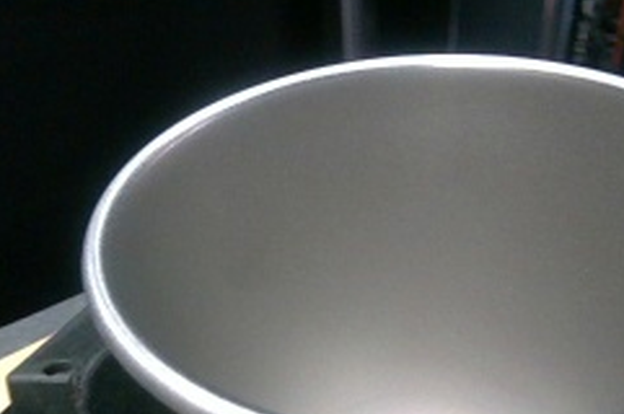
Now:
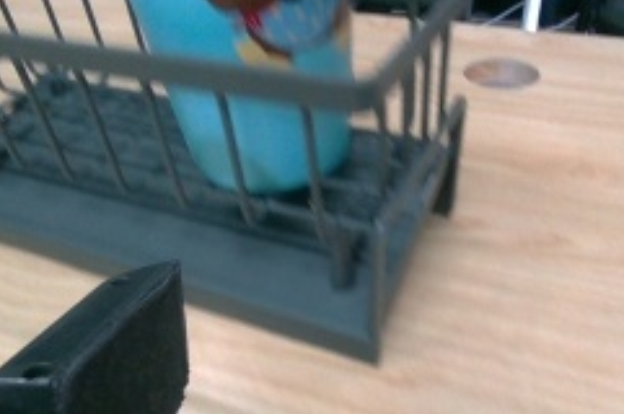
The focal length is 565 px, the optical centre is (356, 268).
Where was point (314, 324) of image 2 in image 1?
out of view
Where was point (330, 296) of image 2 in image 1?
out of view
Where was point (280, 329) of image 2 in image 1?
out of view
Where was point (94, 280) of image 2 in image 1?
out of view
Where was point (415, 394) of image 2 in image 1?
out of view
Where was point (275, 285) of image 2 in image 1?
out of view
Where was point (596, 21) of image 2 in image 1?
out of view
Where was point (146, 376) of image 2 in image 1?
on the gripper
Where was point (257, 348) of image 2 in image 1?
out of view
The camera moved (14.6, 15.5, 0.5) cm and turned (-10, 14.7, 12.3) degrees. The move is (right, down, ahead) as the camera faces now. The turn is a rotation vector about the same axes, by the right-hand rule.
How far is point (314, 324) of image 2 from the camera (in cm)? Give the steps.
Match in image 1: out of view, so can't triangulate
Depth by eye: about 19.8 cm
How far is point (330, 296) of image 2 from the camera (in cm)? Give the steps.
Match in image 1: out of view, so can't triangulate
Depth by eye: about 20.2 cm
